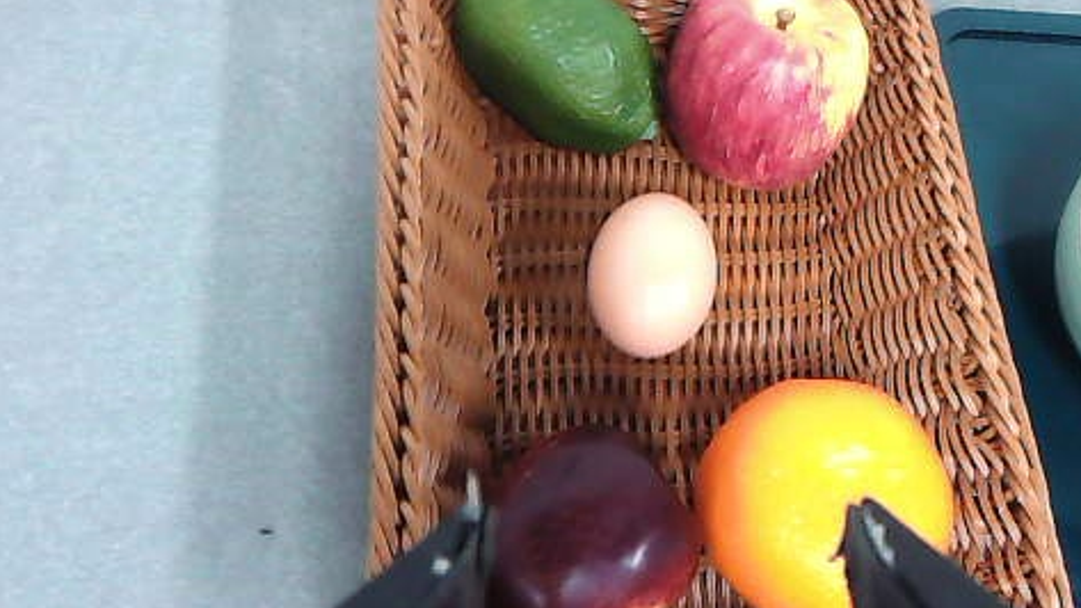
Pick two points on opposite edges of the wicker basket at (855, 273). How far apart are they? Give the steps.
Physical span ≈ 19.8 cm
Endpoints: (380, 251), (986, 261)
Span in pixels = √((986 − 380)² + (261 − 251)²) = 606 px
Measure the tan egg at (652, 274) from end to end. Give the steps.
Physical span ≈ 5.7 cm
Endpoints: (652, 195), (652, 357)
Span in pixels = 357 − 195 = 162 px
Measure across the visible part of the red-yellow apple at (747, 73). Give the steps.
Physical span ≈ 6.8 cm
Endpoints: (672, 48), (856, 110)
Span in pixels = √((856 − 672)² + (110 − 48)²) = 194 px
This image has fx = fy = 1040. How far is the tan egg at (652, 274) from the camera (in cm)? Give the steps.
Depth = focal length × physical span ÷ span in pixels = 1040 × 5.7 ÷ 162 = 36.6 cm
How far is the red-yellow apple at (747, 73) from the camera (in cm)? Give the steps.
Depth = focal length × physical span ÷ span in pixels = 1040 × 6.8 ÷ 194 = 36.5 cm
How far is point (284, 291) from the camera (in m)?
0.364
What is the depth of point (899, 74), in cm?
38.8
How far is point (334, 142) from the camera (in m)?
0.391
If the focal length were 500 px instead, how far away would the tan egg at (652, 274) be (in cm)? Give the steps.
Depth = focal length × physical span ÷ span in pixels = 500 × 5.7 ÷ 162 = 17.6 cm
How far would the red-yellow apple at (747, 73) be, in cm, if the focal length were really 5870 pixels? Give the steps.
Depth = focal length × physical span ÷ span in pixels = 5870 × 6.8 ÷ 194 = 205.8 cm
